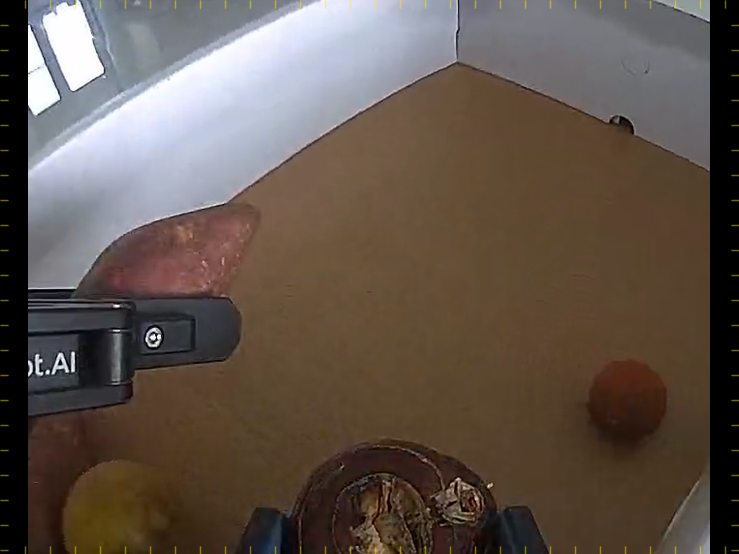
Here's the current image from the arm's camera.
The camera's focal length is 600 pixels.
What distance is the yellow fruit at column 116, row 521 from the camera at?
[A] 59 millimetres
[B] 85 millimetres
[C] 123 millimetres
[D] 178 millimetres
D

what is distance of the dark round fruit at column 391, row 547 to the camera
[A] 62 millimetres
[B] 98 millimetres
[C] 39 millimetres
B

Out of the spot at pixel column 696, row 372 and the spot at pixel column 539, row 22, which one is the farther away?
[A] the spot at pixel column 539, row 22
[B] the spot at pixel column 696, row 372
A

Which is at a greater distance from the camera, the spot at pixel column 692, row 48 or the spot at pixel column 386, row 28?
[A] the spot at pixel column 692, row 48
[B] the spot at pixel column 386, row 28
B

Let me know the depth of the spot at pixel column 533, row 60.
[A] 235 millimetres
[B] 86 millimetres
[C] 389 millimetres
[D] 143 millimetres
C

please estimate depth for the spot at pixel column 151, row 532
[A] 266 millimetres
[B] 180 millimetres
B

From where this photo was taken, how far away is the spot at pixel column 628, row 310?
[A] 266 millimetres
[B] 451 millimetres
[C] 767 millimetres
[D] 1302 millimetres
A

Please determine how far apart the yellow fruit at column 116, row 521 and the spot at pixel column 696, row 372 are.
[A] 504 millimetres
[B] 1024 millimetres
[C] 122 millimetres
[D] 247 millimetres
D

